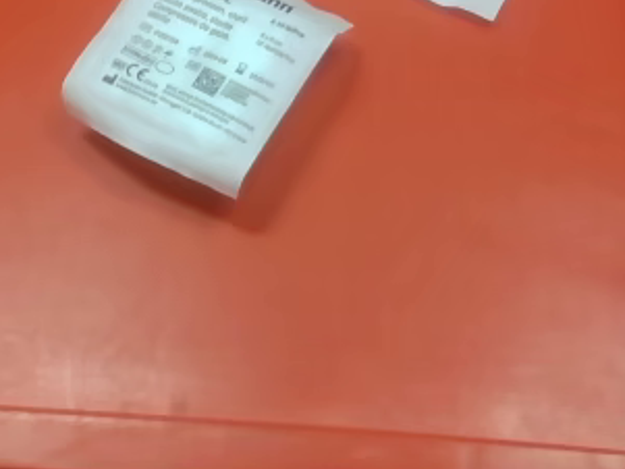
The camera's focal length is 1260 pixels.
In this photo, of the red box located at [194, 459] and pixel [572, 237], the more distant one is pixel [572, 237].
